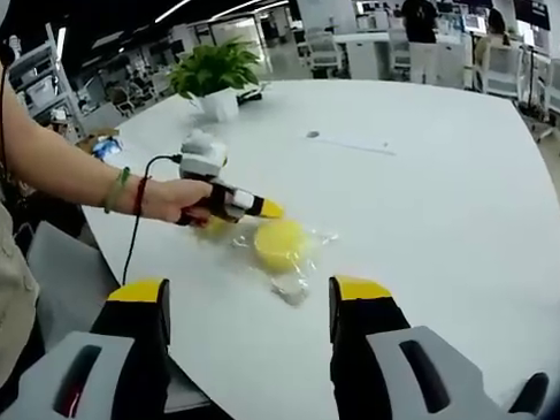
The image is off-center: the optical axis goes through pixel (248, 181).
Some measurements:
### What is the camera-relative position of the potted plant, in meters, with the axes x right, y down, z forward?
(-0.123, -0.383, 0.846)

